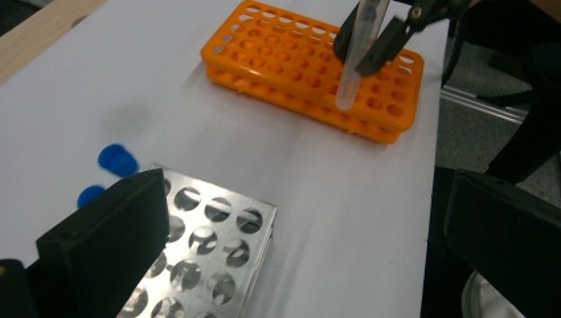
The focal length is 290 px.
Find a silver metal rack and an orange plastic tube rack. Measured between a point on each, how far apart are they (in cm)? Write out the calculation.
Silver metal rack: pixel (212, 259), depth ~ 18.5 cm
Orange plastic tube rack: pixel (311, 65), depth ~ 32.3 cm
Gap in the image plane ~ 18.7 cm
Depth gap = 32.3 - 18.5 = 13.8 cm
Distance = sqrt(gap in the image plane**2 + depth gap**2) = sqrt(18.7**2 + 13.8**2) = 23.2 cm
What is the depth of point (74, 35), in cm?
38.4
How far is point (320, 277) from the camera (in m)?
0.255
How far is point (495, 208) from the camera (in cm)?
7.1
